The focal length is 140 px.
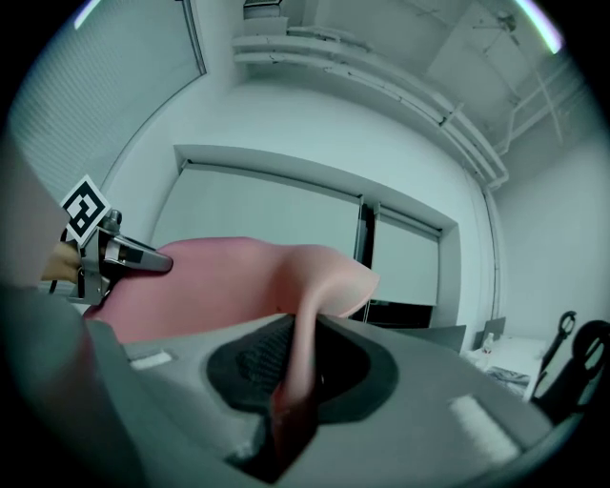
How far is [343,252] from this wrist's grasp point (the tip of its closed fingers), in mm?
741

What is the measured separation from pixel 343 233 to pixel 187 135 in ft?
4.179

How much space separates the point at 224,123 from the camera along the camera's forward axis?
75.8cm

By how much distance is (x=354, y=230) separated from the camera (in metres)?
0.848

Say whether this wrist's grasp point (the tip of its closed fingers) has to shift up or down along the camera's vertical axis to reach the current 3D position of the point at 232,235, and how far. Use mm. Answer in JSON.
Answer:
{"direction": "up", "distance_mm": 90}

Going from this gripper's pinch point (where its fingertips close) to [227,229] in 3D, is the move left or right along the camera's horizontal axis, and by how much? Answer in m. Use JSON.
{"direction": "left", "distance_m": 0.425}

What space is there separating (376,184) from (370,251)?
0.419m

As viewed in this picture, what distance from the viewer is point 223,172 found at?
2.732ft

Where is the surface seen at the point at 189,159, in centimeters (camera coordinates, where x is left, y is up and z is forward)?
(85.6, 61.8, 81.4)

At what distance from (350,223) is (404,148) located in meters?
0.872

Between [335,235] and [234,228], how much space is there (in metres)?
0.578

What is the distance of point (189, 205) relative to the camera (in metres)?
0.754

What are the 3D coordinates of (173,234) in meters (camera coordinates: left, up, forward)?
(0.794, 0.046, 0.701)

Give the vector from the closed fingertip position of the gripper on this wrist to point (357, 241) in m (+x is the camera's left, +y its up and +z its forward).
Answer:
(-0.330, 0.059, 0.729)

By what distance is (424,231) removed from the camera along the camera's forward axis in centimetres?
98.9

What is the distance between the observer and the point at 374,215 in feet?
3.130

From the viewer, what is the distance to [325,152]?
768mm

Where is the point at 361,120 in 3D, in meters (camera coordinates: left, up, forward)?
(-0.477, 1.012, 0.935)

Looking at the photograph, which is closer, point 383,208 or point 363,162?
point 363,162

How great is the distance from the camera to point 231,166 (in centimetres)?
85.0

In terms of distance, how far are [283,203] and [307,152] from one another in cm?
32.7

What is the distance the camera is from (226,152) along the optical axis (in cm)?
74.3

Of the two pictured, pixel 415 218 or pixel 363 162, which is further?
pixel 415 218

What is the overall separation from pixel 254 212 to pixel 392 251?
0.929 metres
